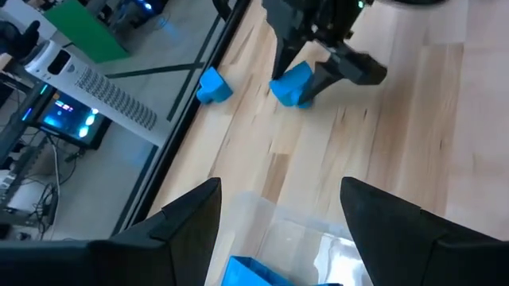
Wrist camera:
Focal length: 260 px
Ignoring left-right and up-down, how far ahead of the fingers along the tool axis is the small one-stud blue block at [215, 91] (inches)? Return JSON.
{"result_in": 14.3}

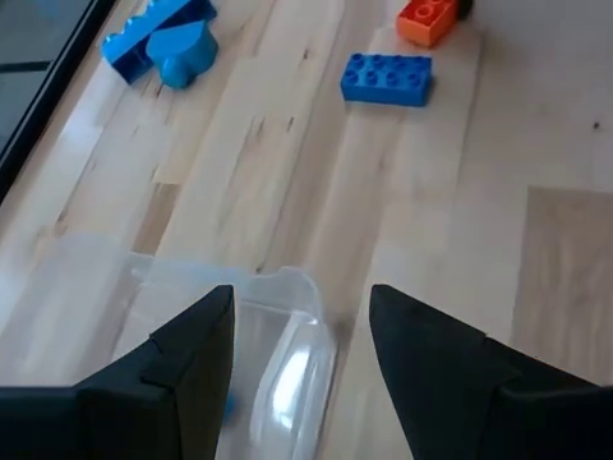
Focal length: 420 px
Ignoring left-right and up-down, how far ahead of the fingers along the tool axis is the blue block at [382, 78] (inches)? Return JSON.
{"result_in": 9.6}

